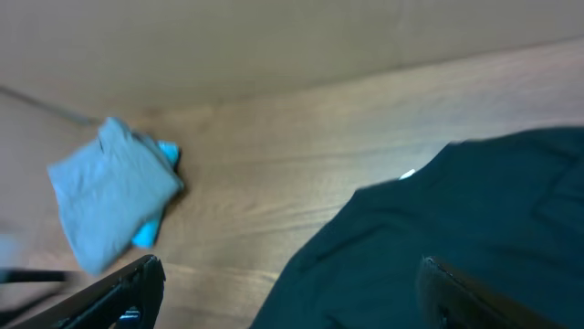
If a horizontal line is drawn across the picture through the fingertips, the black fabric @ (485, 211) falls above it.
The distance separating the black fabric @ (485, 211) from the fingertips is 0.421 m.
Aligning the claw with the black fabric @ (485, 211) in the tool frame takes 0.274 m right and 0.161 m down.
